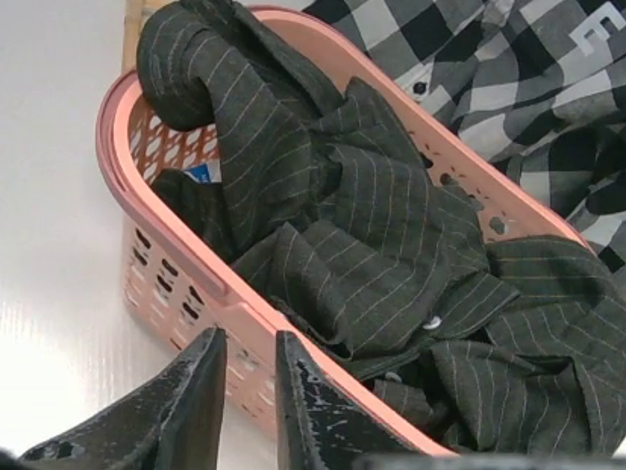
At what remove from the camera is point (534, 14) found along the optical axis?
506 mm

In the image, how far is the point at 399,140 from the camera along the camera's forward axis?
0.377 metres

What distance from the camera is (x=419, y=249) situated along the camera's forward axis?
0.366 meters

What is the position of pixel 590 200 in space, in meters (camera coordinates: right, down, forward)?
(0.217, -0.026, 0.481)

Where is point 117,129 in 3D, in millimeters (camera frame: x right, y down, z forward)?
(-95, -51, 287)

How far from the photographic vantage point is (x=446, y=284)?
0.345 m

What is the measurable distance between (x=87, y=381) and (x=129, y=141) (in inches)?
6.79

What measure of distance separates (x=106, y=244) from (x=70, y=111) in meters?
0.131

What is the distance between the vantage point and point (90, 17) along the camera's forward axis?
0.554 metres

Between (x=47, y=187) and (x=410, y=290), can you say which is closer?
(x=410, y=290)

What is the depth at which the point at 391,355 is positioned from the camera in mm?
323

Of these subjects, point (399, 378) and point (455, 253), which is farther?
point (455, 253)

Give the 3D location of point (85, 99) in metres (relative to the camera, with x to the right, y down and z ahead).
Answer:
(-0.196, -0.116, 0.504)

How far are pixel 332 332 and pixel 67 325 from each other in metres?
0.218

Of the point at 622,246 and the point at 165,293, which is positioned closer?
the point at 165,293

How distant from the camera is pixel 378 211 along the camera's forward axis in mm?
359

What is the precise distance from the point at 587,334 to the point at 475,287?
0.065m

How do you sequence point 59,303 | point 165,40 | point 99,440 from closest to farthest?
1. point 99,440
2. point 165,40
3. point 59,303

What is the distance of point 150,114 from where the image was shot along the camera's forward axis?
1.066 feet

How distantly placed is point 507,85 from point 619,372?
0.969ft

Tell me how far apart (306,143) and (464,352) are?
139 mm

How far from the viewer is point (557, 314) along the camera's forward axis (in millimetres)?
343

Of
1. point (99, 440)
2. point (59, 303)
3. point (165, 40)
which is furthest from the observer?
point (59, 303)
